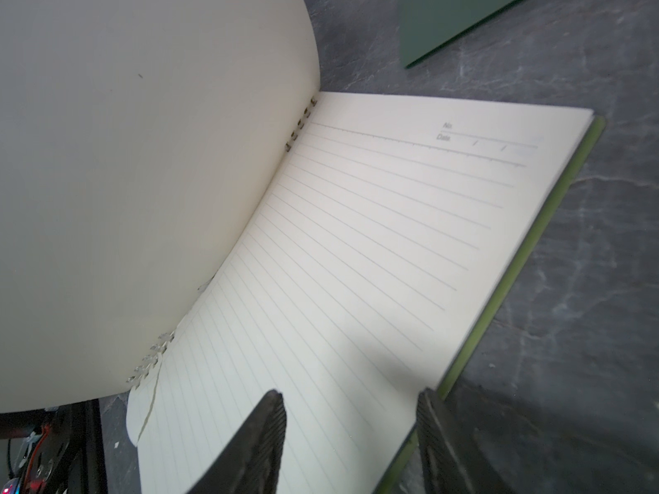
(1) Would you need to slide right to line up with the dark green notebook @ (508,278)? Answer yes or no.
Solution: yes
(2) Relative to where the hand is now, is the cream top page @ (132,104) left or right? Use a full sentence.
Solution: Relative to the end effector, the cream top page @ (132,104) falls on the left.
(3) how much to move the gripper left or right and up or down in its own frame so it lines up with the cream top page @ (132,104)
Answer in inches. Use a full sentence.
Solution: The sideways and vertical offset from the gripper's axis to the cream top page @ (132,104) is 3.8 in left and 3.3 in up.
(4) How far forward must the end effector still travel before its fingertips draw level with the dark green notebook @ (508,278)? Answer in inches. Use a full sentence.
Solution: For the fingertips to be even with the dark green notebook @ (508,278), the arm must advance 0.8 in.
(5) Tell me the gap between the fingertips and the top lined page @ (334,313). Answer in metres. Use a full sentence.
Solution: Measured at the fingertips, my distance to the top lined page @ (334,313) is 0.045 m.
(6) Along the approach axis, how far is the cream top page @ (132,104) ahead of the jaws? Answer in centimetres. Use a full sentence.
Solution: For the fingertips to be even with the cream top page @ (132,104), the arm must advance 7.2 cm.
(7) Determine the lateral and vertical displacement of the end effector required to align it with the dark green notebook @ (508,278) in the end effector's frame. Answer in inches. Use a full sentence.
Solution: The in-plane displacement from the gripper axis to the dark green notebook @ (508,278) amounts to 2.2 in right and 1.3 in up.
